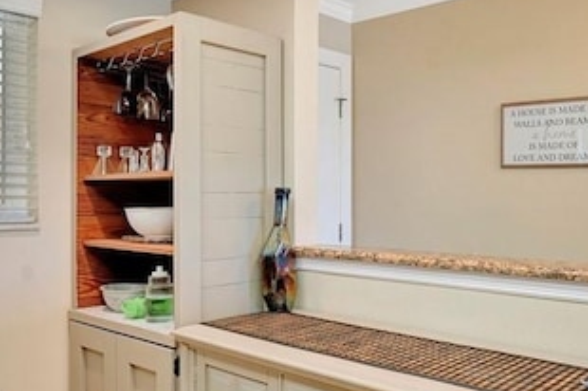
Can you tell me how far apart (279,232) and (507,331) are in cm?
97

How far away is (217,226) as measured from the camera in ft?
7.49

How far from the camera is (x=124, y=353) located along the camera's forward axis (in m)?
2.31

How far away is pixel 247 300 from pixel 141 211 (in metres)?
0.55

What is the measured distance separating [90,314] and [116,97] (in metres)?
0.97

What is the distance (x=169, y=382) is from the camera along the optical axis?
208 centimetres

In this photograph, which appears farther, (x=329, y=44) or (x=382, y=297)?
(x=329, y=44)

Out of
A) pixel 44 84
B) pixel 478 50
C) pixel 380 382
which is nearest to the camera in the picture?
pixel 380 382

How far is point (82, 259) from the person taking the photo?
2745 millimetres

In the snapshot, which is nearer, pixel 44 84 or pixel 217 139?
pixel 217 139

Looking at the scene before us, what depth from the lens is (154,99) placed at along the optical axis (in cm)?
274

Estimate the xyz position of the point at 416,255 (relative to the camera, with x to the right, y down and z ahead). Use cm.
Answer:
(39, 19, 200)

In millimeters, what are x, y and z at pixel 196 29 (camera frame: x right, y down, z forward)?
(-319, -540, 2223)

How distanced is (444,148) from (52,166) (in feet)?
6.19

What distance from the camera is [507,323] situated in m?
1.72

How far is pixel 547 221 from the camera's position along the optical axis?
2.90 metres

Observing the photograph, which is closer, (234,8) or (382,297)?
(382,297)

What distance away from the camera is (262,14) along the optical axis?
260 cm

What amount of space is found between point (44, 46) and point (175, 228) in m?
1.05

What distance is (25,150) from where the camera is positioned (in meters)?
2.63

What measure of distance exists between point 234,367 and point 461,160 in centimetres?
187

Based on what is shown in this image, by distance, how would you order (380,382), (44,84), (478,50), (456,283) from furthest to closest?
(478,50)
(44,84)
(456,283)
(380,382)

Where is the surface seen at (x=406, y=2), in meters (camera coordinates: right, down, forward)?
(0.61, -1.01, 3.50)
